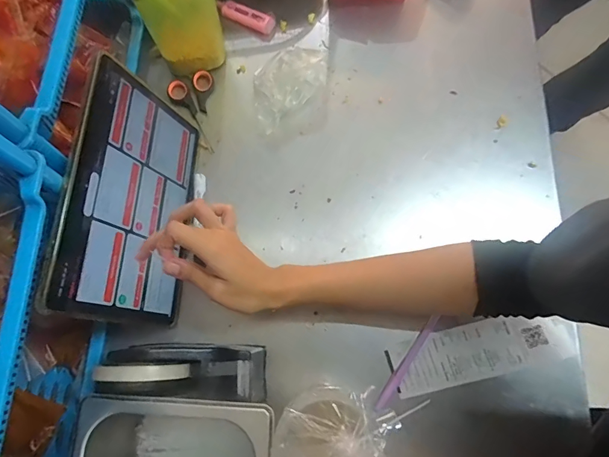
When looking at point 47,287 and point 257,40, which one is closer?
point 47,287

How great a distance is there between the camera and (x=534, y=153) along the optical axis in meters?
0.503

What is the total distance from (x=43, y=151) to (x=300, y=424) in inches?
12.62

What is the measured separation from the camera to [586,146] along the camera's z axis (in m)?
1.395

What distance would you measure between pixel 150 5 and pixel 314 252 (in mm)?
332

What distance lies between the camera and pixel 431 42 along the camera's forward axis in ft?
1.771

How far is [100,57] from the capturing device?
0.371 metres

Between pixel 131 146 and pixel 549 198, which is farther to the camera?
pixel 549 198

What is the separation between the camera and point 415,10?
0.578 m

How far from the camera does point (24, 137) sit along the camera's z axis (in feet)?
1.007

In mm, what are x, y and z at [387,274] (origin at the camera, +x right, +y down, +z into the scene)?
(80, 45, 399)

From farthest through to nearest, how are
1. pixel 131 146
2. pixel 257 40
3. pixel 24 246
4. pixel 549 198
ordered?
pixel 257 40, pixel 549 198, pixel 131 146, pixel 24 246

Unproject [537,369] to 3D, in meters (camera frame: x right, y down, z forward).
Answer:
(0.238, 0.145, 0.432)

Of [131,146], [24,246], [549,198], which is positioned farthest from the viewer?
[549,198]

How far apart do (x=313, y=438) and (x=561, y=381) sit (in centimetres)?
27.7

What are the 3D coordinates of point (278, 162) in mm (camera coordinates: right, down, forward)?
(-34, -85, 511)

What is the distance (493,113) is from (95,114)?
46.3 centimetres

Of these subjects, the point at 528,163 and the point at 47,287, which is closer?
the point at 47,287

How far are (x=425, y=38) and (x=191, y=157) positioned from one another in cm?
34.6

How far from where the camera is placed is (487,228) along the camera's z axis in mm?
479

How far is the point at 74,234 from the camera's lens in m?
0.337

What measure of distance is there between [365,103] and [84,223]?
0.371m

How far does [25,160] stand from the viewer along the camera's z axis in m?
0.292
